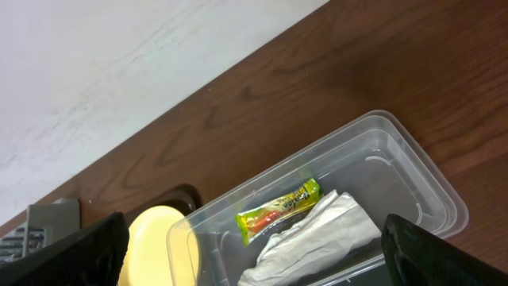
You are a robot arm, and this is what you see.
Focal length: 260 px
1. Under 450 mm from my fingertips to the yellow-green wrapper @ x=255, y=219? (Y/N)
Y
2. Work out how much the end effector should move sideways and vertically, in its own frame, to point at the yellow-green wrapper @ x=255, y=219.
right by 3 mm, down by 179 mm
